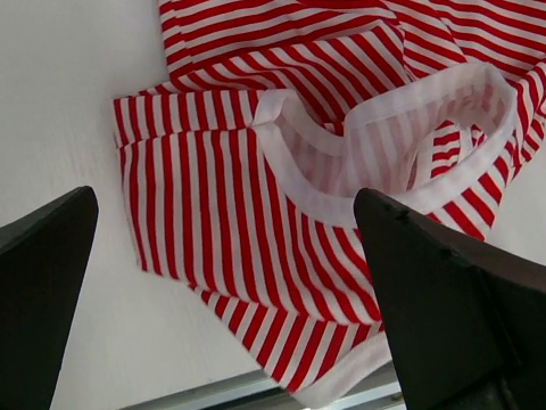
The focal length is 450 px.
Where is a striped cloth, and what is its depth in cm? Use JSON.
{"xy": [363, 38], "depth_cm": 23.0}
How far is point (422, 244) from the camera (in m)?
0.102
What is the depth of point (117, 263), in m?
0.274
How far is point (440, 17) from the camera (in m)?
0.289
